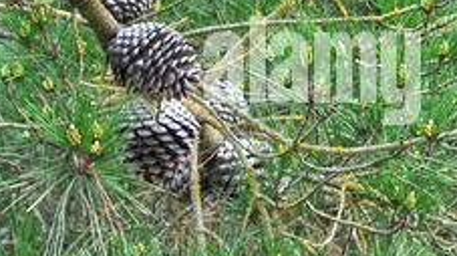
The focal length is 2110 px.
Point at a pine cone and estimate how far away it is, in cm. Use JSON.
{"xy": [154, 61], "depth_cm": 194.8}
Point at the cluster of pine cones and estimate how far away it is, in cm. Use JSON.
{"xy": [133, 43], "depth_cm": 195.4}
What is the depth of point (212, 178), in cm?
205.5
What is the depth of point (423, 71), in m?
1.934
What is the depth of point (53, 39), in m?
2.115
